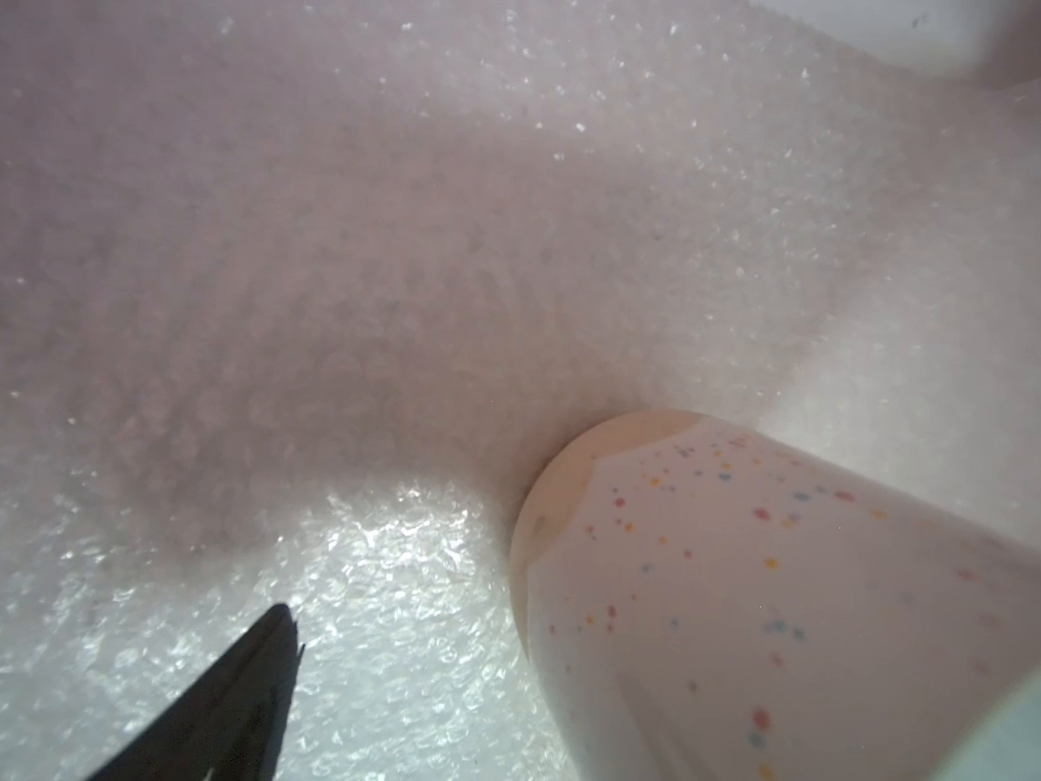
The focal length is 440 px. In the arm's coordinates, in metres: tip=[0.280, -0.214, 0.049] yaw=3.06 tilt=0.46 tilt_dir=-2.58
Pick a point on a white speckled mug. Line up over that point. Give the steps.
White speckled mug: at (703, 636)
Where the gripper would land: (426, 543)
Gap right in the picture ≈ 0.030 m
Gap up in the picture ≈ 0.014 m, ignoring height (the point only appears below the landing spot because of the viewpoint)
Picture right, in the arm's axes = (cos(yaw), sin(yaw)) = (cos(3.06), sin(3.06)) = (-0.997, 0.082)
Picture up, in the arm's axes = (-sin(yaw), cos(yaw)) = (-0.082, -0.997)
Move = gap right × picture right + gap up × picture up = 0.030 × (-0.997, 0.082) + 0.014 × (-0.082, -0.997) = (-0.031, -0.011) m
Target = tip + move = (0.280, -0.214) + (-0.031, -0.011) = (0.249, -0.225) m
Length of the move = √((-0.031)² + (-0.011)²) = 0.033 m
Lined up to begin with (within 0.02 m)? 0.033 ≥ 0.02, so no
